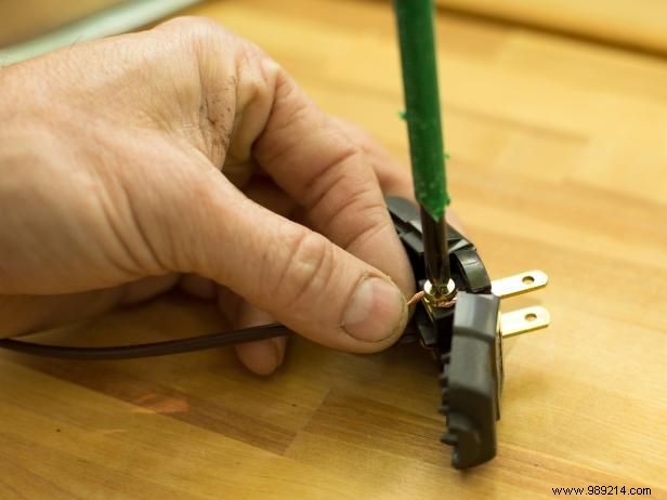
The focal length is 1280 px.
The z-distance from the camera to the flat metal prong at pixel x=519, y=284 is 0.35 m.
